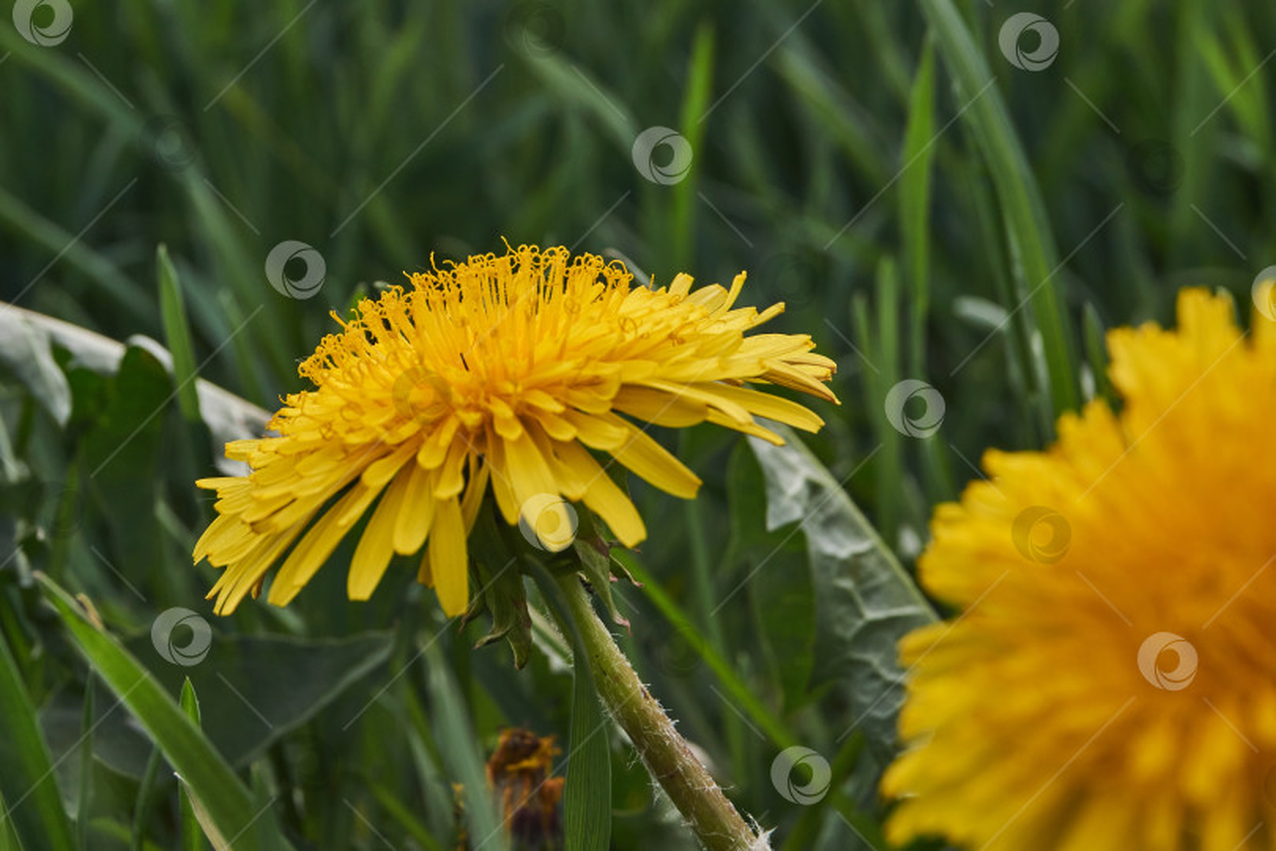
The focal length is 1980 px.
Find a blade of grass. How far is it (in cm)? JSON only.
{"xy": [919, 208], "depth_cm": 16.9}
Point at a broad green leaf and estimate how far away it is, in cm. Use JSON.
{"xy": [846, 585], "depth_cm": 14.9}
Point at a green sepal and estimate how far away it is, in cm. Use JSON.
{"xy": [498, 588], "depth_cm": 11.5}
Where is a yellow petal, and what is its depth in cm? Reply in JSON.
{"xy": [377, 541], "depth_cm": 11.4}
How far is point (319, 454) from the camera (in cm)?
11.8
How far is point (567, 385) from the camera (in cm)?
11.9
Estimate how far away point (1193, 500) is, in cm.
9.5
